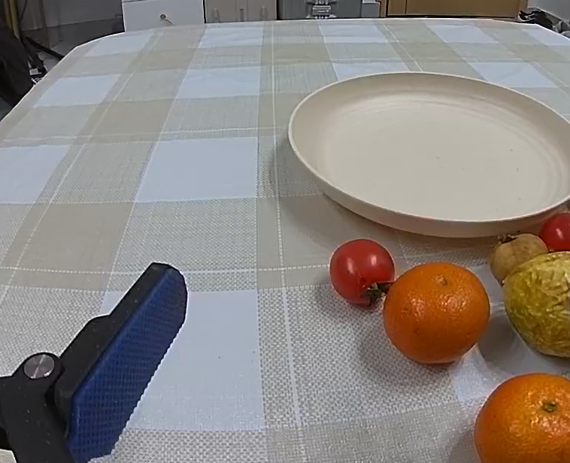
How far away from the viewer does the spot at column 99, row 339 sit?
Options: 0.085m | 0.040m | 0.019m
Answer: 0.085m
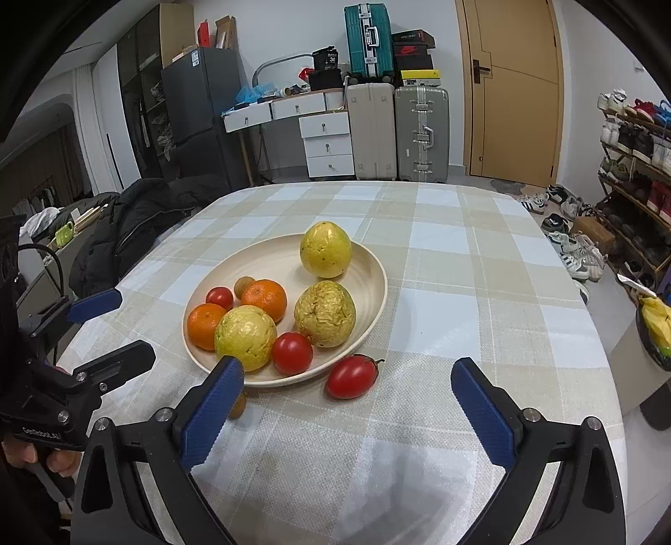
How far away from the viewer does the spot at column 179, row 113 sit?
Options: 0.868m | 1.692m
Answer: 1.692m
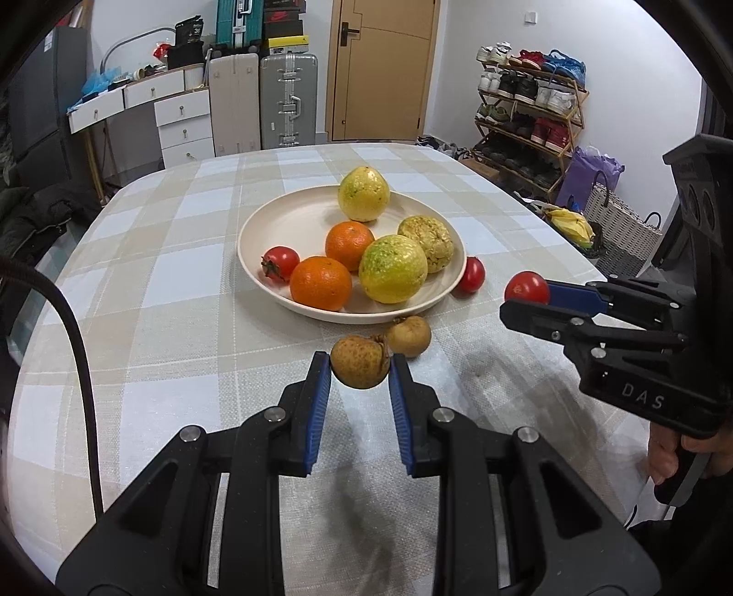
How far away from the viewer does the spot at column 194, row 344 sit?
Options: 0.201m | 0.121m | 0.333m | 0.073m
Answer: 0.201m
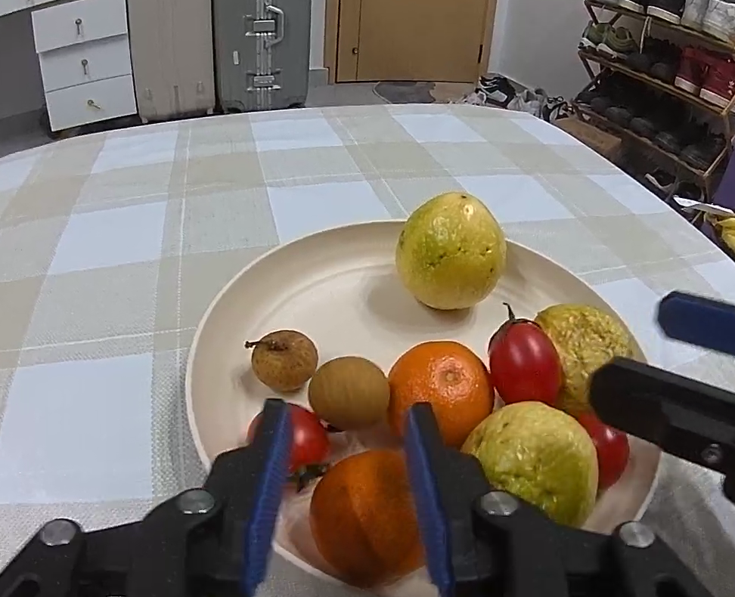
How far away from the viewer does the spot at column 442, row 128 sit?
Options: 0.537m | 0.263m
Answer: 0.537m
